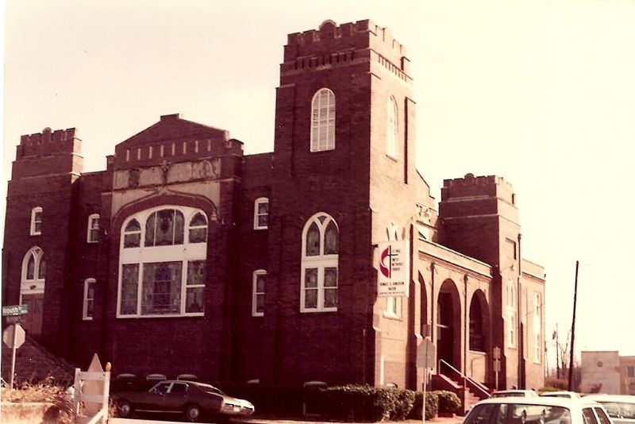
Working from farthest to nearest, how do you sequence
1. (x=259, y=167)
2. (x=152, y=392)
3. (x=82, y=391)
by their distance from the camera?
(x=259, y=167)
(x=152, y=392)
(x=82, y=391)

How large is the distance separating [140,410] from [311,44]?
1631 cm

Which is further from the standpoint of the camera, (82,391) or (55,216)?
(55,216)

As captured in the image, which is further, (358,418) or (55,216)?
(55,216)

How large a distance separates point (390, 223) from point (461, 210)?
14835 millimetres

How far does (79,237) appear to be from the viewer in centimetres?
4478

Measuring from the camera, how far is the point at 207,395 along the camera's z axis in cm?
3231

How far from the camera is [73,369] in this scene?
1626 inches

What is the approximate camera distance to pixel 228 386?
37312mm

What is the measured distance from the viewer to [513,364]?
50875 millimetres

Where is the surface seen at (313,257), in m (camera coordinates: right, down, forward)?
(-0.17, 1.83, 37.41)

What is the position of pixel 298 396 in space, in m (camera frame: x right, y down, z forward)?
(-0.71, 7.03, 35.56)

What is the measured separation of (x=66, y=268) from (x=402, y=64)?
18.3m

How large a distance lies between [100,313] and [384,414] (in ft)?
49.4

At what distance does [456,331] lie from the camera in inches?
1768

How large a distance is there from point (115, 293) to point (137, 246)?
7.67 ft

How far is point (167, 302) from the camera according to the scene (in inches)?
1613

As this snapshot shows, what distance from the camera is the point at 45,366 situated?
4100 cm

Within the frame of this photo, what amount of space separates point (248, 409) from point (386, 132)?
503 inches

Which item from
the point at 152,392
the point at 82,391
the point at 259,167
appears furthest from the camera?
the point at 259,167

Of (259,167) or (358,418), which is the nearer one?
(358,418)

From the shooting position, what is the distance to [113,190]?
43.2 m

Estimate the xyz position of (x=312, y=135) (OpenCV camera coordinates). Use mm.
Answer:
(-212, -3144, 38312)
